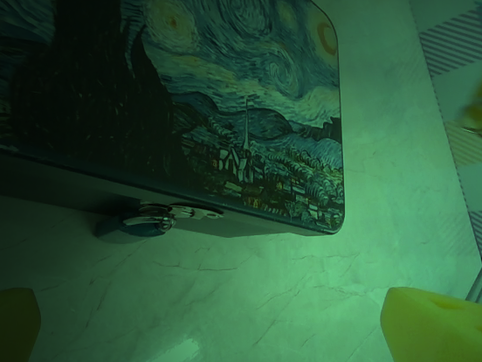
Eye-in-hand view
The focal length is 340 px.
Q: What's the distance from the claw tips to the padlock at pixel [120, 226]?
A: about 68 mm
